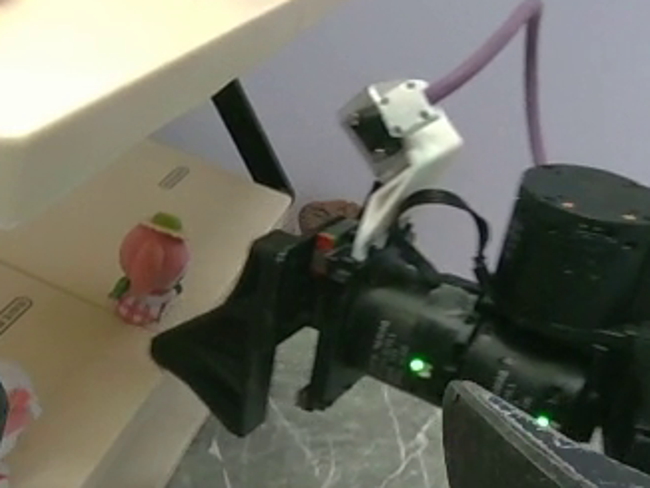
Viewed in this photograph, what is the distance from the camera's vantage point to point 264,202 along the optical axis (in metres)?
0.617

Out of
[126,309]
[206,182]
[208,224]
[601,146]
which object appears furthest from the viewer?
[601,146]

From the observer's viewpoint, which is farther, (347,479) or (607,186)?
(347,479)

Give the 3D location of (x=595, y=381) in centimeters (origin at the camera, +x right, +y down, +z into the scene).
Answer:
(10.9, 5.6, 32.5)

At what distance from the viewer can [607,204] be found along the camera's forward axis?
297mm

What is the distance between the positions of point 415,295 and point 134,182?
29.4cm

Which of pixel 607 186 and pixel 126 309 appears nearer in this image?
pixel 607 186

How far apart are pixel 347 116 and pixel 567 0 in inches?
25.50

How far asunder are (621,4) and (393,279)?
70.3 centimetres

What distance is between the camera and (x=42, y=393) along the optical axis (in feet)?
1.197

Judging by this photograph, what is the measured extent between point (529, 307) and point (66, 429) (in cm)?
21.2

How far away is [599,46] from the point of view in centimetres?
94.9

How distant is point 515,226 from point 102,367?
0.218 metres

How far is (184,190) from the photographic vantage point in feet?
1.937

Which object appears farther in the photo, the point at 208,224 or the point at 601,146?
the point at 601,146

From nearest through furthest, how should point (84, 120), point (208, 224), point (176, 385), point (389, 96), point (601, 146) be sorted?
point (84, 120) < point (389, 96) < point (208, 224) < point (176, 385) < point (601, 146)

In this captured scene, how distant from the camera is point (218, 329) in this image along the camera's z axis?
1.180 ft

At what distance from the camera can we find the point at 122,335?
421mm

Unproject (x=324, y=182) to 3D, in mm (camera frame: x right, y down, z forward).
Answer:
(-3, -72, 942)

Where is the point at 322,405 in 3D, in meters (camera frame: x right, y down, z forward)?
(-0.002, 0.079, 0.376)

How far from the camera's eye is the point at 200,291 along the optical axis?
48.2cm

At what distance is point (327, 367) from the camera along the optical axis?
36.4cm

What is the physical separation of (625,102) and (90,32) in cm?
90.9
